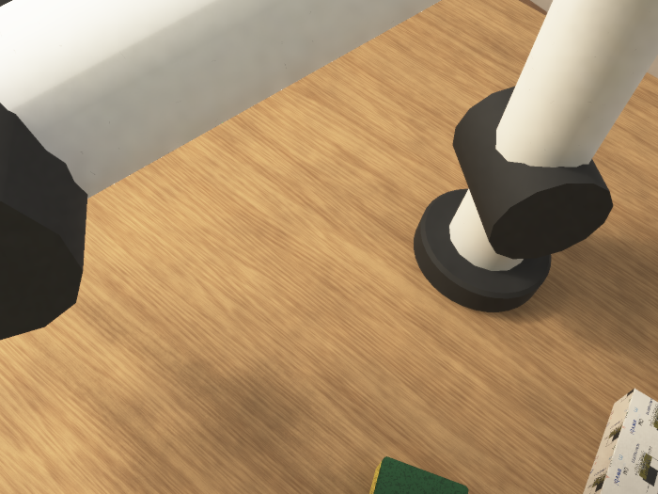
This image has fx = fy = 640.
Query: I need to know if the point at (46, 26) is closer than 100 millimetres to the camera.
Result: no
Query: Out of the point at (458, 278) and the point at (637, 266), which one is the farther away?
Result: point at (637, 266)
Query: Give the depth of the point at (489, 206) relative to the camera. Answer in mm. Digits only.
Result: 557
